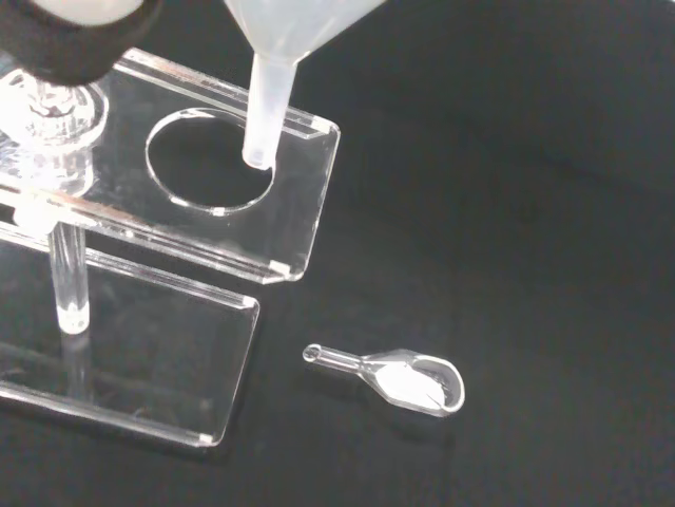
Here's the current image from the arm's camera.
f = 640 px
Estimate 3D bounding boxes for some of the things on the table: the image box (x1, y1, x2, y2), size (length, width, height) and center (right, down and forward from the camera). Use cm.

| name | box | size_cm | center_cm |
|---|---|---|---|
| clear glass weighing funnel | [303, 344, 465, 417] | [10.5, 3.6, 1.6] | [3.1, 7.5, 41.3] |

